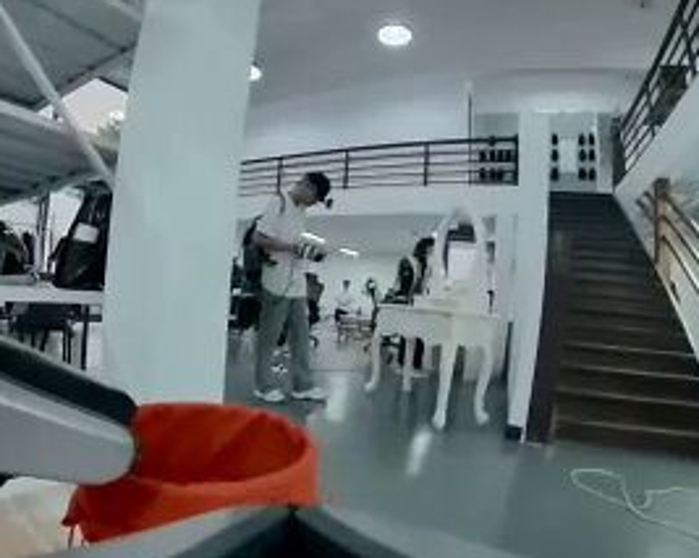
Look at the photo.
Query: Give me the difference in range between the spot at column 592, row 200 and the spot at column 561, row 368, the first being farther.
Result: ~268 cm.
Query: Range to the spot at column 213, row 334?
Result: ~99 cm.
Query: What is the depth value of the spot at column 284, row 100?
Result: ~695 cm.
